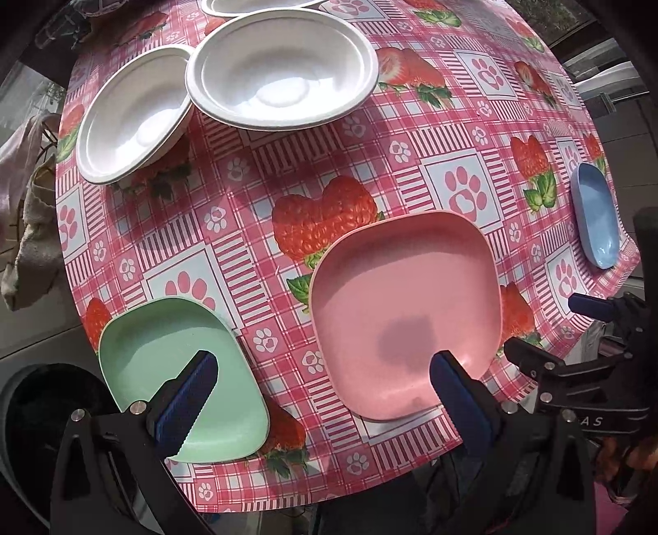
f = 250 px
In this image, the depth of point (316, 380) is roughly 8.9 inches.
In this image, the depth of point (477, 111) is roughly 8.1 inches.
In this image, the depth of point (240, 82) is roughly 6.3 inches.
